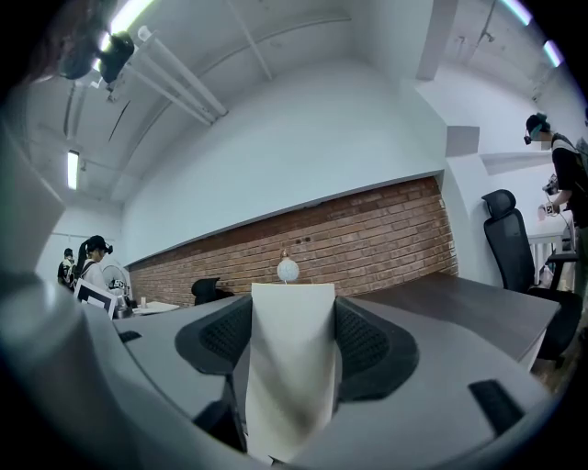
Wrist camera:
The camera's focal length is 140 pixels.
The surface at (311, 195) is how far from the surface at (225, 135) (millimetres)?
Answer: 1098
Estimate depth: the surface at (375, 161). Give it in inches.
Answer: 28.1
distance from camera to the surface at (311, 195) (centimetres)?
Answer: 81.5
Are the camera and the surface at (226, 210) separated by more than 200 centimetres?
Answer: No
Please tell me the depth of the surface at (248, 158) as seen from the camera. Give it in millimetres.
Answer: 989
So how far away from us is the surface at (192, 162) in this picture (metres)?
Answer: 1.229
